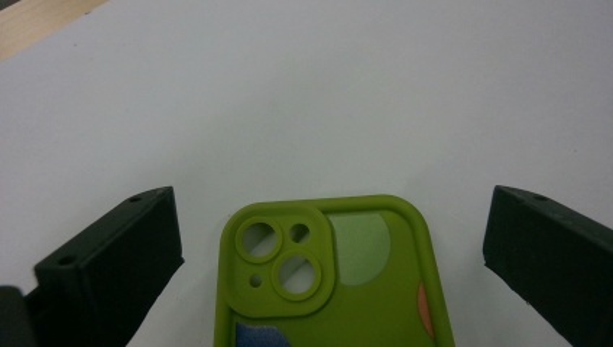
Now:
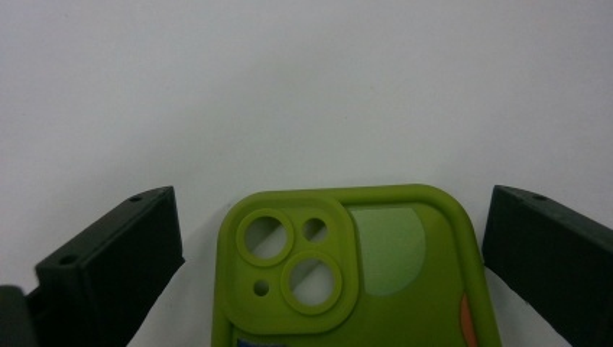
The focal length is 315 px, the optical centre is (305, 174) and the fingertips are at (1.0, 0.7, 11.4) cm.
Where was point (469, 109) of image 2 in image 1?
[436, 129]
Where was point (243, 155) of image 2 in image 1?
[242, 172]
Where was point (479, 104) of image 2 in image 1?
[445, 125]
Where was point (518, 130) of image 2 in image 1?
[477, 146]
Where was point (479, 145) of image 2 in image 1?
[442, 160]
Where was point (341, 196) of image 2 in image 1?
[322, 205]
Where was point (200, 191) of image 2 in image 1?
[205, 203]
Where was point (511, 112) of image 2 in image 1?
[472, 130]
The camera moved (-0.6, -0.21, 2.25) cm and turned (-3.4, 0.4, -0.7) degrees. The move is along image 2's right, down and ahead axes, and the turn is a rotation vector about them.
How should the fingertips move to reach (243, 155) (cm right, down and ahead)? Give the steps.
In image 1: (242, 172)
Lens distortion: small
With the camera's turn undone = (242, 172) rotated by (3.4, -0.4, 0.7) degrees = (240, 152)
Parallax in x = 240 - 243 = -3 px, too small to triangulate
Depth by eye ≈ 12.5 cm
Right of the camera = (x - centre x) · depth / focal length = (243 - 305) · 12.5 / 315 = -2.5 cm
Down from the camera = (y - centre y) · depth / focal length = (155 - 174) · 12.5 / 315 = -0.8 cm
From the fingertips = (right, down, depth) - fingertips = (-2.5, -0.8, 12.5) - (1.0, 0.7, 11.4) = (-3.5, -1.5, 1.1) cm
Would the fingertips close on that exact spot? no
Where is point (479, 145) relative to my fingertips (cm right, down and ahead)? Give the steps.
In image 1: (442, 160)
Lens distortion: small
With the camera's turn undone = (442, 160) rotated by (3.4, -0.4, 0.7) degrees = (440, 143)
Parallax in x = 440 - 479 = -39 px
Pixels from centre = 440 - 305 = 135 px
Depth = (focal length · move right - pixels from centre · move ahead) / parallax = (315 · (-0.6) - 135 · 2.25) / (-39) = (-189 - 303.75) / (-39) = -492.75 / (-39) = 12.6 cm
Right of the camera = (x - centre x) · depth / focal length = (479 - 305) · 12.6 / 315 = 7.0 cm
Down from the camera = (y - centre y) · depth / focal length = (145 - 174) · 12.6 / 315 = -1.2 cm
From the fingertips = (right, down, depth) - fingertips = (7.0, -1.2, 12.6) - (1.0, 0.7, 11.4) = (6.0, -1.9, 1.2) cm
Would the fingertips close on that exact spot? no
